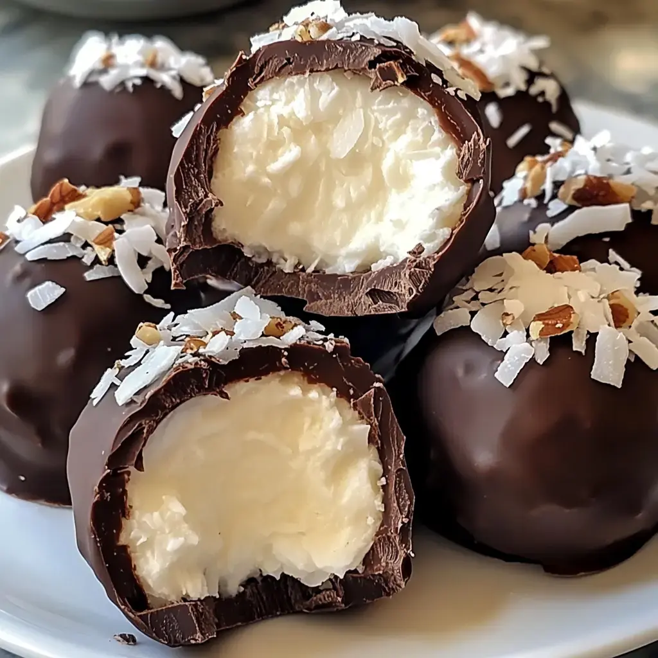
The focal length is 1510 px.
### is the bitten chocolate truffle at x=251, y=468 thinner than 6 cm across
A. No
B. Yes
B

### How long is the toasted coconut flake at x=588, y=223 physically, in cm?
1.1 cm

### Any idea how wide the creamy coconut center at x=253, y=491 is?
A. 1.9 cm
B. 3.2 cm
B

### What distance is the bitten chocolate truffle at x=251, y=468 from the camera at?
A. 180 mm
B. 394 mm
A

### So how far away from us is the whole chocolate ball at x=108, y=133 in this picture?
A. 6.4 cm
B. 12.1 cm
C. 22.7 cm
C

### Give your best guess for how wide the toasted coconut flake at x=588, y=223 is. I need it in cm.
0.3 cm

